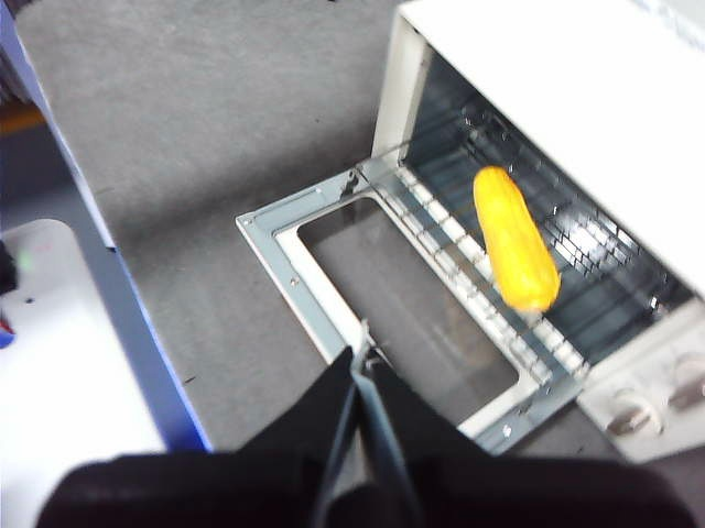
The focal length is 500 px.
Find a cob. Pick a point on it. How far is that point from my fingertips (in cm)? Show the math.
Where the fingertips would meet: at (360, 358), depth: about 13.4 cm
Cob: at (514, 235), depth: about 37.9 cm
Ahead = object depth - fingertip depth = 37.9 - 13.4 = 24.5 cm
Right of the fingertips: about 11.7 cm
Down from the fingertips: about -4.6 cm
Distance = sqrt(ahead^2 + right^2 + down^2) = sqrt(24.5^2 + 11.7^2 + (-4.6)^2) = 27.5 cm
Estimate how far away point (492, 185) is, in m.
0.410
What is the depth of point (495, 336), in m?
0.449
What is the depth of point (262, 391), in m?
0.418
